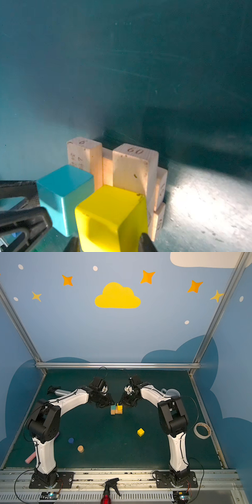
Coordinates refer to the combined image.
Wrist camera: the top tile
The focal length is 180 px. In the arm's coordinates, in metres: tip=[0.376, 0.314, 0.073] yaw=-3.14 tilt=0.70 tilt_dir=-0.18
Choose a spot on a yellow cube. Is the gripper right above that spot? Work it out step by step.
Yellow cube: at (109, 215)
Going straight down, the gripper lands at: (102, 244)
Error right in the picture ≈ 0.002 m
Error up in the picture ≈ 0.016 m
Picture right, in the arm's axes = (cos(yaw), sin(yaw)) = (cos(-3.14), sin(-3.14)) = (-1.000, -0.002)
Picture up, in the arm's axes = (-sin(yaw), cos(yaw)) = (0.002, -1.000)
Move = error right × picture right + error up × picture up = 0.002 × (-1.000, -0.002) + 0.016 × (0.002, -1.000) = (-0.002, -0.016) m
Target = tip + move = (0.376, 0.314) + (-0.002, -0.016) = (0.374, 0.298) m
Distance to move = √((-0.002)² + (-0.016)²) = 0.016 m
Lined up (within 0.02 m)? 0.016 < 0.02, so yes
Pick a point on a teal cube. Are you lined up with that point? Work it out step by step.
Teal cube: at (66, 188)
Going straight down, the gripper lands at: (102, 244)
Error right in the picture ≈ -0.035 m
Error up in the picture ≈ 0.014 m
Picture right, in the arm's axes = (cos(yaw), sin(yaw)) = (cos(-3.14), sin(-3.14)) = (-1.000, -0.002)
Picture up, in the arm's axes = (-sin(yaw), cos(yaw)) = (0.002, -1.000)
Move = error right × picture right + error up × picture up = -0.035 × (-1.000, -0.002) + 0.014 × (0.002, -1.000) = (0.035, -0.014) m
Target = tip + move = (0.376, 0.314) + (0.035, -0.014) = (0.411, 0.300) m
Distance to move = √(0.035² + (-0.014)²) = 0.038 m
Lined up (within 0.02 m)? 0.038 ≥ 0.02, so no
